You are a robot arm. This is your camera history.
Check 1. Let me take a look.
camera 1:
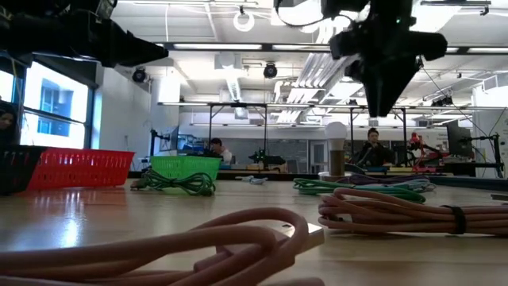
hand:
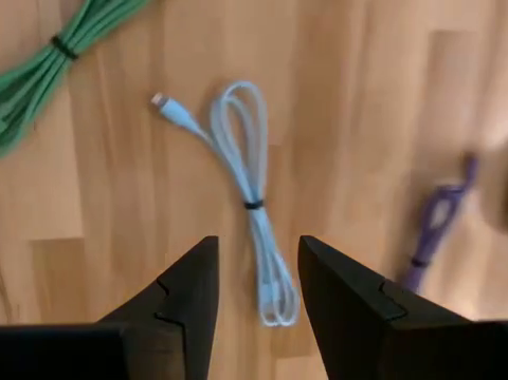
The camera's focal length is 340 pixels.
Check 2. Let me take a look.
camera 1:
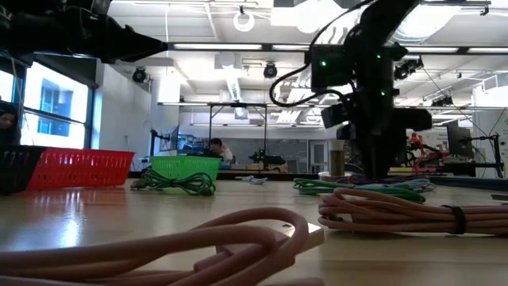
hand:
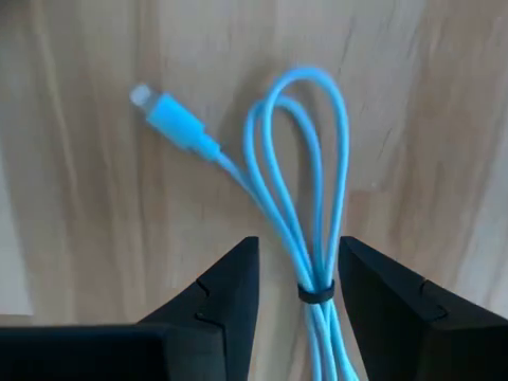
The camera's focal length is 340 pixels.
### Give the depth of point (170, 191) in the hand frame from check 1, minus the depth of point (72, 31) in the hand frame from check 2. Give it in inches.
4.4

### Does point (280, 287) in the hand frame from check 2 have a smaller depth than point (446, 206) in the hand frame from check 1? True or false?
true

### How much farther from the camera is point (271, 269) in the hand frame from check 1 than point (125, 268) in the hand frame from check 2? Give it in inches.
4.3

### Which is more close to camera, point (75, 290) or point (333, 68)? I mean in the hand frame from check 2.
point (333, 68)

